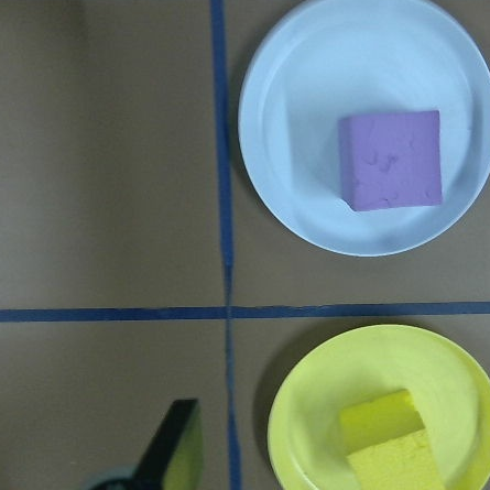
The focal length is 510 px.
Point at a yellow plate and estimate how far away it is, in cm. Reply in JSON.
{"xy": [319, 401], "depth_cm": 42.3}
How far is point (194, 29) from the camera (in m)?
0.373
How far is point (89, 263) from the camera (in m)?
0.399
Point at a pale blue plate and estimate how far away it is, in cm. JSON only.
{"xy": [285, 127], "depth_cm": 38.4}
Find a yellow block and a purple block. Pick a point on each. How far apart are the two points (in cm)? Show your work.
Yellow block: pixel (393, 445), depth ≈ 36.8 cm
Purple block: pixel (393, 159), depth ≈ 32.8 cm
Gap in the image plane ≈ 20.2 cm
Depth gap = 36.8 - 32.8 = 4.0 cm
Total distance = √(gap in the image plane² + depth gap²) = √(20.2² + 4.0²) = 20.6 cm
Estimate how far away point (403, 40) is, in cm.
37.6
